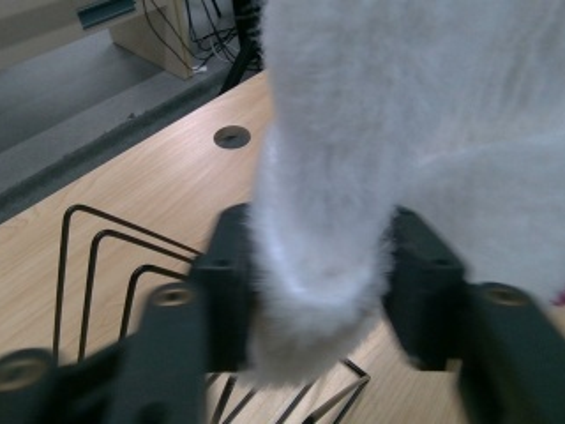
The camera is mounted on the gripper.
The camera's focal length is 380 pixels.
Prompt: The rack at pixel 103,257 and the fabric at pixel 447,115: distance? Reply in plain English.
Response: They're about 37.3 centimeters apart.

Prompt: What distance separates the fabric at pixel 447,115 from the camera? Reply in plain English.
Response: Depth: 9.0 centimeters.

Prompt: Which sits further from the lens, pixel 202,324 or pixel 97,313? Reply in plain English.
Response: Pixel 97,313 is farther.

